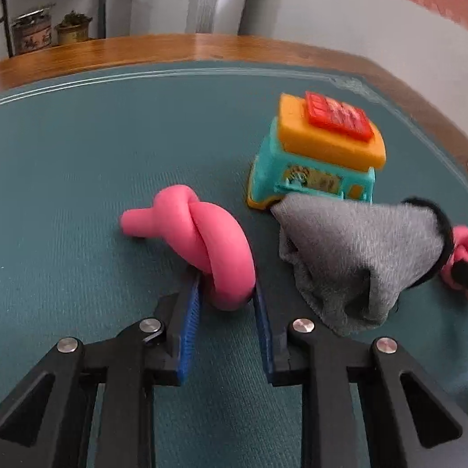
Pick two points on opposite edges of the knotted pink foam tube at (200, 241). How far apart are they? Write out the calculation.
Actual size ~ 5.1 cm
Edges: (152, 203), (254, 285)
Size in pixels = sqrt((254 - 152)**2 + (285 - 203)**2) = 131 px
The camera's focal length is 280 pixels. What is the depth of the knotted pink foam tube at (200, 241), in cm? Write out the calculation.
Distance = focal length * actual size / size in pixels = 280 * 5.1 / 131 = 10.9 cm
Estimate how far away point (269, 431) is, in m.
0.082
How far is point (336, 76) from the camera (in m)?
0.390
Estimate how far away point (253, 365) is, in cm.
10.3
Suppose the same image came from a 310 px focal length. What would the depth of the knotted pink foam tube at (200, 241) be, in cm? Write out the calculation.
Distance = focal length * actual size / size in pixels = 310 * 5.1 / 131 = 12.1 cm
